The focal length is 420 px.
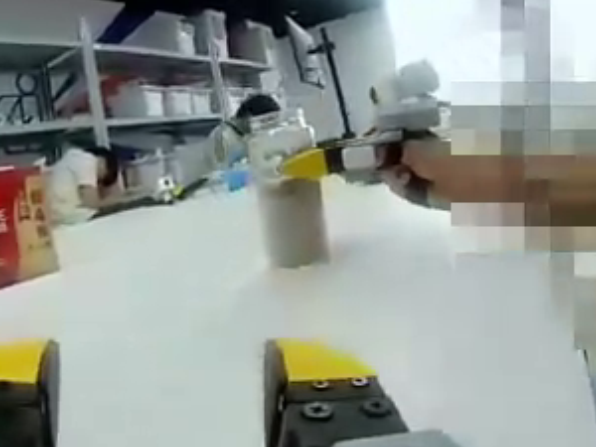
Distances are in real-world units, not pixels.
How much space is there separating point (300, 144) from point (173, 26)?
343.5 cm

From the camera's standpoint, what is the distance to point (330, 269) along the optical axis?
0.44m

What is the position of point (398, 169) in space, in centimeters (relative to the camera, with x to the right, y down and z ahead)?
(11.0, -5.3, 44.3)

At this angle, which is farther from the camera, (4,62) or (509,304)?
(4,62)

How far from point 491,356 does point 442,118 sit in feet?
0.94

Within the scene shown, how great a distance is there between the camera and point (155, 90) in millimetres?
2992

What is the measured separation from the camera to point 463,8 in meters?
4.38

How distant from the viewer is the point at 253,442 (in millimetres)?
183

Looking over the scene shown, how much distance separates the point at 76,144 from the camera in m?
2.85

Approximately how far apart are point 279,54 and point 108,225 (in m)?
4.86

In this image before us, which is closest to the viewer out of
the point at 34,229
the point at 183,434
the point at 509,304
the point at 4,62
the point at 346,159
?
the point at 183,434

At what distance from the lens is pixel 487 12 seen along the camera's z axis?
4260 millimetres

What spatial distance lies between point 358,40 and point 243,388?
18.101 ft

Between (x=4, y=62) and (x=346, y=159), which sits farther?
(x=4, y=62)

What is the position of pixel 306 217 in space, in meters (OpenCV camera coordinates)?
(0.010, -0.006, 0.457)

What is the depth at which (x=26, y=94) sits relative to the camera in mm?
2489

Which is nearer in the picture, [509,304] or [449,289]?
[509,304]

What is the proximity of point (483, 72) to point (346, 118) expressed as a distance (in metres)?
3.05

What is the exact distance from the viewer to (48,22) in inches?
104.63

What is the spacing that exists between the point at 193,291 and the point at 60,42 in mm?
2543

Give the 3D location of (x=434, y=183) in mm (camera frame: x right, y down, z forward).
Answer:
(149, -37, 436)

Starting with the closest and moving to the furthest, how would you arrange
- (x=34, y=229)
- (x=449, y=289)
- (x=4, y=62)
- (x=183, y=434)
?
1. (x=183, y=434)
2. (x=449, y=289)
3. (x=34, y=229)
4. (x=4, y=62)

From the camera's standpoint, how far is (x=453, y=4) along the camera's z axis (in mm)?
4426
